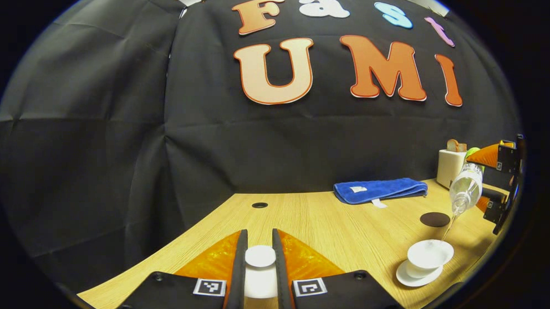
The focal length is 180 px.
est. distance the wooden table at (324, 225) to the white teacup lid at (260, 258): 37.5 cm
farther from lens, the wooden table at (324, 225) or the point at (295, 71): the point at (295, 71)
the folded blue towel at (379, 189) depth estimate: 56.9 cm
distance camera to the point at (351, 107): 61.1 cm
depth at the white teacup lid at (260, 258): 10.1 cm
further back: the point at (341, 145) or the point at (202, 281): the point at (341, 145)
